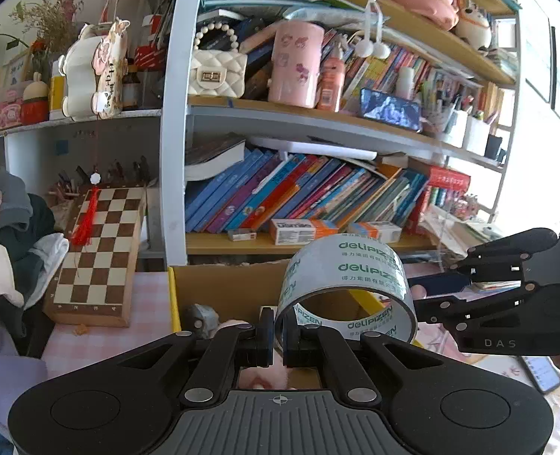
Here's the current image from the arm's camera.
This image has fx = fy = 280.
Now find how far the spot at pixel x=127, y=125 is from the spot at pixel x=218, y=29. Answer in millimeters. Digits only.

387

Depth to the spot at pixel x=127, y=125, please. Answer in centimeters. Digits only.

64.3

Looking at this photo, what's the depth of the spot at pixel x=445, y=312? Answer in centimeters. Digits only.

15.2

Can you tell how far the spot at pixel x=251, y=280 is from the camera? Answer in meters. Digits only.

0.383

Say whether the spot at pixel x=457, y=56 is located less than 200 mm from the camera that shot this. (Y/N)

N

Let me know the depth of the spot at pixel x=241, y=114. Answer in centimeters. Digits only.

56.5

